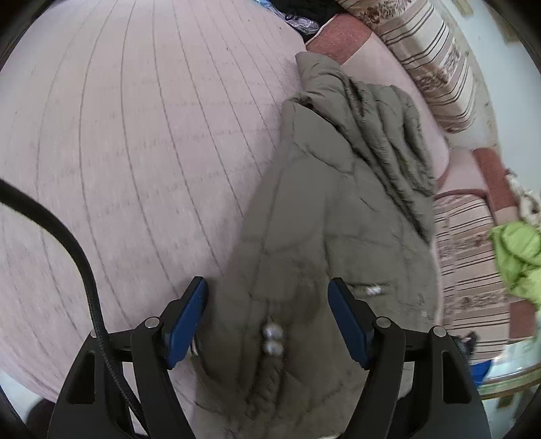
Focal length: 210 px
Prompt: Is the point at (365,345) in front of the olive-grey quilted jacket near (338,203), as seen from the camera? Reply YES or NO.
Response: YES

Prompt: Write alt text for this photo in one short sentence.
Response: A black gripper with blue-grey fingertips reaches over an olive-grey quilted item lying on a pinkish bedspread.

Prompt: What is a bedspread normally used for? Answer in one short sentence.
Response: It is used to cover a bed, for warmth or decoration.

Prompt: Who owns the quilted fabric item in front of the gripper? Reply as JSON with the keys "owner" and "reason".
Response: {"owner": null, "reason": "The photo doesn't show who owns it, so I can't tell."}

